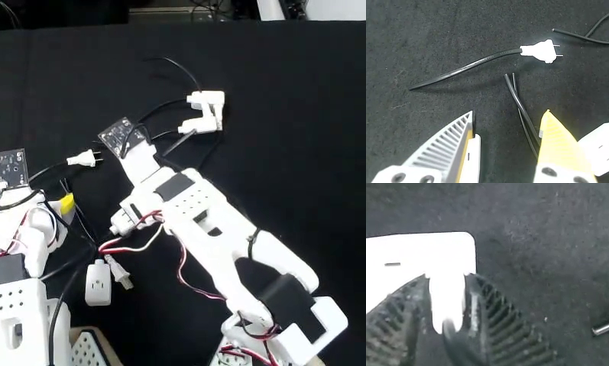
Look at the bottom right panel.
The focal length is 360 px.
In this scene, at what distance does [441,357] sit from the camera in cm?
15.9

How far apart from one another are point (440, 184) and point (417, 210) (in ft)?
0.047

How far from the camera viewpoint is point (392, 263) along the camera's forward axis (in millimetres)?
132

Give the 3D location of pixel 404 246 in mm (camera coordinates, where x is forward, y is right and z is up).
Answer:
(132, -31, 10)

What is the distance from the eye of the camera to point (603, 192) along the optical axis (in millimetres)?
148

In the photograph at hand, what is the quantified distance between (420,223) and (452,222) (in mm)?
13

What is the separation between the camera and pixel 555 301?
6.15 inches

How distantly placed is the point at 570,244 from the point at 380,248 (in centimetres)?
7.6

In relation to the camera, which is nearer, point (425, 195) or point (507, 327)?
point (507, 327)

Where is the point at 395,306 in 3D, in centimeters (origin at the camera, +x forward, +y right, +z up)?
(11.3, -2.9, -1.0)

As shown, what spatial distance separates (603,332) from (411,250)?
8.7 cm

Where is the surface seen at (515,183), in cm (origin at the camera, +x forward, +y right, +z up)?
(14.6, 1.1, 3.7)

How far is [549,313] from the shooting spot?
0.515 feet

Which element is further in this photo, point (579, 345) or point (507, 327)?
point (579, 345)

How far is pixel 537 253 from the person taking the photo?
0.152 m

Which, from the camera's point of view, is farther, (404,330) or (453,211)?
(453,211)

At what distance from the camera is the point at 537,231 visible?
0.150 meters

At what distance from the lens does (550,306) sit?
156mm

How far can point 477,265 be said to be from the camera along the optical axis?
15.1 centimetres
